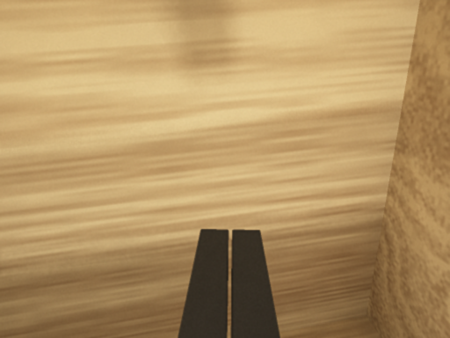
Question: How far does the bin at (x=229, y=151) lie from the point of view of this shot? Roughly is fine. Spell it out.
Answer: Fifteen centimetres

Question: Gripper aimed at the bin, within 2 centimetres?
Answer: Yes

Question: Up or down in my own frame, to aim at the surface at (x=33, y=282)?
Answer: Down

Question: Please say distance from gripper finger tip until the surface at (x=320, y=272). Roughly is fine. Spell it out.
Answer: Ten centimetres

